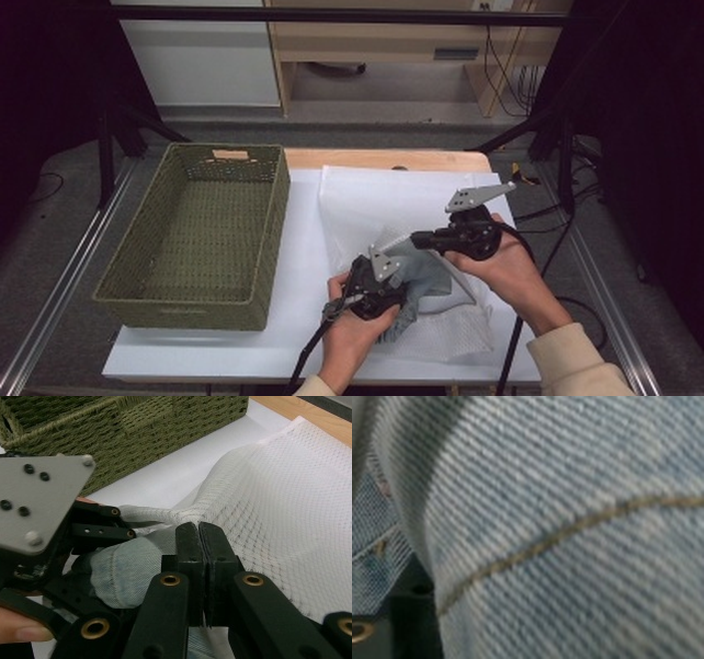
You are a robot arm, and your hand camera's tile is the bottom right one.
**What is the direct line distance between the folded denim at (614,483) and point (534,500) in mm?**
9 mm

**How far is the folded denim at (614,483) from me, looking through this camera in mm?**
50 mm

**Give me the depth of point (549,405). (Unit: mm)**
54 mm

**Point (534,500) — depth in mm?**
53 mm

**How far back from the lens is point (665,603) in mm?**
48 mm

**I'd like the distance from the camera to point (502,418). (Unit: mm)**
55 mm

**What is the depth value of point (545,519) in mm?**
52 mm

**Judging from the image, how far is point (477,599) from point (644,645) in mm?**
20 mm

